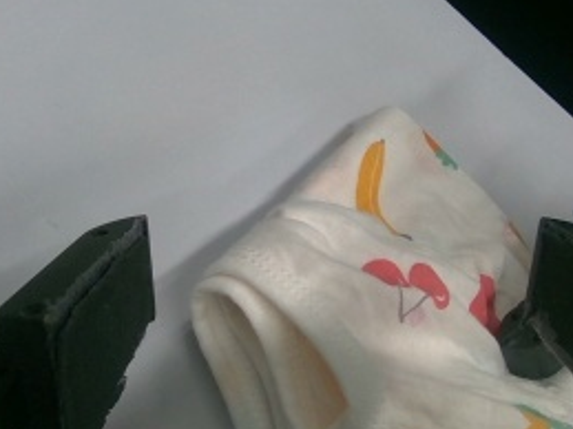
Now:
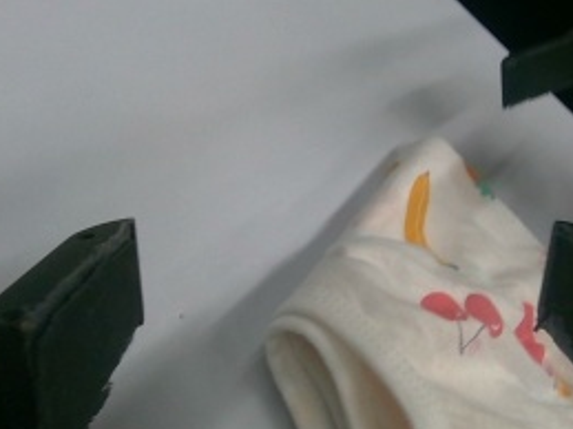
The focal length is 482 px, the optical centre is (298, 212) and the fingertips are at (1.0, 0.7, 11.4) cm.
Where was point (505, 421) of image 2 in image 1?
[449, 385]
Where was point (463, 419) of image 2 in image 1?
[402, 382]
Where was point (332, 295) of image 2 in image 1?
[263, 255]
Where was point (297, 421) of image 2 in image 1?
[223, 391]
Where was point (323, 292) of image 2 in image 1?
[254, 251]
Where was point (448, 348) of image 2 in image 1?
[386, 313]
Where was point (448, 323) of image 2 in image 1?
[387, 289]
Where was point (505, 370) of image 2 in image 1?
[451, 340]
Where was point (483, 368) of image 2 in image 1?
[426, 336]
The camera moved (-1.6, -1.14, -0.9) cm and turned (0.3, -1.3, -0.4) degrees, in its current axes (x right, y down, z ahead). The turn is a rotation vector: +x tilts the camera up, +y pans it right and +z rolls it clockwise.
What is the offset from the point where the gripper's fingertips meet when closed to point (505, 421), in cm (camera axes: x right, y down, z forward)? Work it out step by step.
In image 1: (449, 385)
Lens distortion: small
Corrected for the turn = (449, 385) rotated by (-0.3, 1.3, 0.4) degrees = (460, 390)
Disparity in x = 460 − 505 = -45 px
Pixels from centre = 460 − 298 = 162 px
Depth = (focal length × move right − pixels from centre × move ahead) / disparity = (482 × (-1.6) − 162 × (-0.9)) / (-45) = (-771.2 − (-145.8)) / (-45) = -625.4 / (-45) = 13.9 cm
Right of the camera = (x − centre x) × depth / focal length = (505 − 298) × 13.9 / 482 = 6.0 cm
Down from the camera = (y − centre y) × depth / focal length = (421 − 212) × 13.9 / 482 = 6.0 cm
Offset = (right, down, depth) − fingertips = (6.0, 6.0, 13.9) − (1.0, 0.7, 11.4) = (5.0, 5.3, 2.5) cm
Would closing now pinch that exact spot? no
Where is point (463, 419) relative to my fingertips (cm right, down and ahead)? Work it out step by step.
In image 1: (402, 382)
Lens distortion: small
Corrected for the turn = (402, 382) rotated by (-0.3, 1.3, 0.4) degrees = (413, 386)
Disparity in x = 413 − 463 = -50 px
Pixels from centre = 413 − 298 = 115 px
Depth = (focal length × move right − pixels from centre × move ahead) / disparity = (482 × (-1.6) − 115 × (-0.9)) / (-50) = (-771.2 − (-103.5)) / (-50) = -667.7 / (-50) = 13.4 cm
Right of the camera = (x − centre x) × depth / focal length = (463 − 298) × 13.4 / 482 = 4.6 cm
Down from the camera = (y − centre y) × depth / focal length = (419 − 212) × 13.4 / 482 = 5.8 cm
Offset = (right, down, depth) − fingertips = (4.6, 5.8, 13.4) − (1.0, 0.7, 11.4) = (3.6, 5.1, 2.0) cm
Would closing now pinch that exact spot? no
